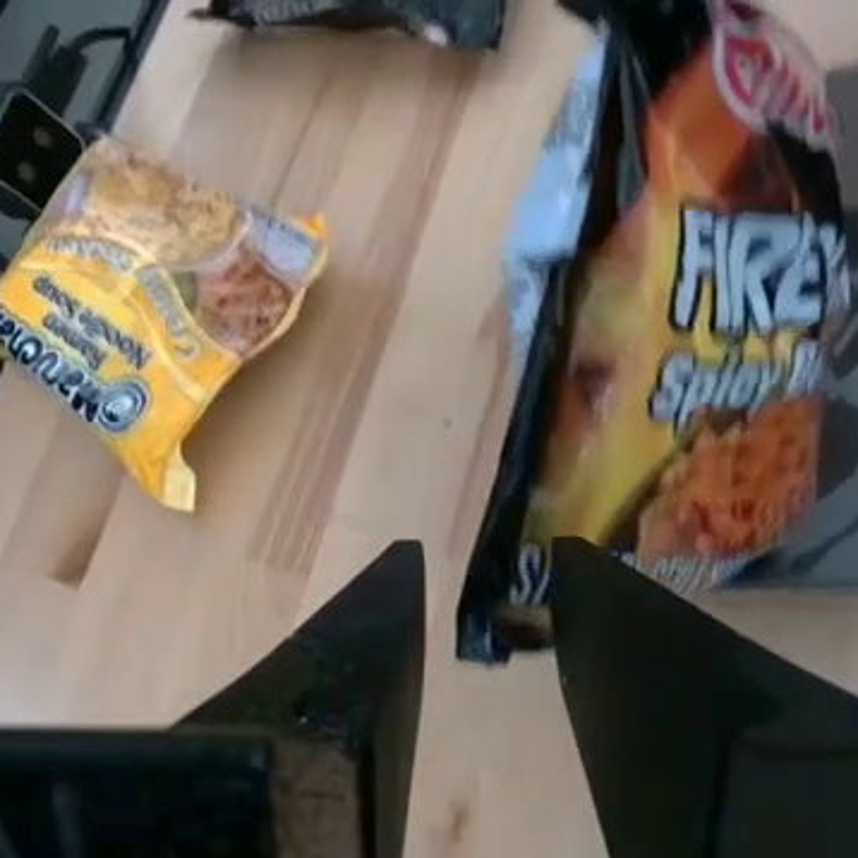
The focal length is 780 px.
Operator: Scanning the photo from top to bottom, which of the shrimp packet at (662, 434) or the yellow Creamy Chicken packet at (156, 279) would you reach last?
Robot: the shrimp packet
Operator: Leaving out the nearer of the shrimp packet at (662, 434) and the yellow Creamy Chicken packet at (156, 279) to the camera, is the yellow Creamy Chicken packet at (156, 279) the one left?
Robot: yes
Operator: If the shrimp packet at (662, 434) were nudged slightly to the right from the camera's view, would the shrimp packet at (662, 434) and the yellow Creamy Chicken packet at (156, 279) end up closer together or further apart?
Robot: further apart
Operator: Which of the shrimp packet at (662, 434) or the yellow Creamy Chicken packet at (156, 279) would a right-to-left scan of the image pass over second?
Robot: the yellow Creamy Chicken packet
